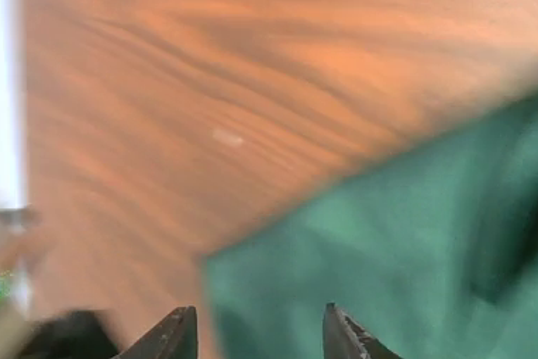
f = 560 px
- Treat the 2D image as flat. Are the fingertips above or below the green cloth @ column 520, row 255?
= Below
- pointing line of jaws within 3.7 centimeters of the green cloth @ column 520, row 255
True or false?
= False
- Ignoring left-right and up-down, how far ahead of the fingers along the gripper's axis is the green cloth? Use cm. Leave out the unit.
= 2.5
